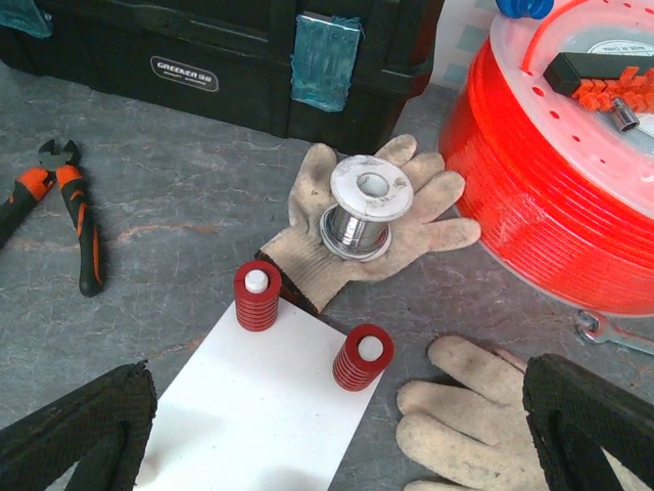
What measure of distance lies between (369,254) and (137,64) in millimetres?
261

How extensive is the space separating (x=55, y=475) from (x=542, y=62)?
1.232 ft

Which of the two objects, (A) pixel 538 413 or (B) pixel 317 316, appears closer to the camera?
(A) pixel 538 413

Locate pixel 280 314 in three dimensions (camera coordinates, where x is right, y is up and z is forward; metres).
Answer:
(-0.032, -0.052, 0.290)

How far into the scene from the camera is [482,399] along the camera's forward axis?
0.266 meters

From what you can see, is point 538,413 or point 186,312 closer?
point 538,413

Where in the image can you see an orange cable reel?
(552, 194)

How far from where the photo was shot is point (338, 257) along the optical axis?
0.325m

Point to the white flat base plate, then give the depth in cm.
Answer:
(255, 419), 25.4 cm

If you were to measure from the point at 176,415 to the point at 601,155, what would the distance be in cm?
33.0

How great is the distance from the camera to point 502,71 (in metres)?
0.299

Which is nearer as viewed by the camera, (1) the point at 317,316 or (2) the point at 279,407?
(2) the point at 279,407

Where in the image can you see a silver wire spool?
(368,205)

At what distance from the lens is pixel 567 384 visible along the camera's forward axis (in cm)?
7.8

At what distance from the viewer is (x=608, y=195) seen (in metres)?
0.256

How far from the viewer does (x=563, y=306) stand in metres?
0.346

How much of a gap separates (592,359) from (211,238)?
0.331 m

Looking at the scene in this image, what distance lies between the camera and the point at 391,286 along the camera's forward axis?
0.331 meters

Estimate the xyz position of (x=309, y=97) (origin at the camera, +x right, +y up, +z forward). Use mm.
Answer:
(-12, 118, 322)

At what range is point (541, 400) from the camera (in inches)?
3.51
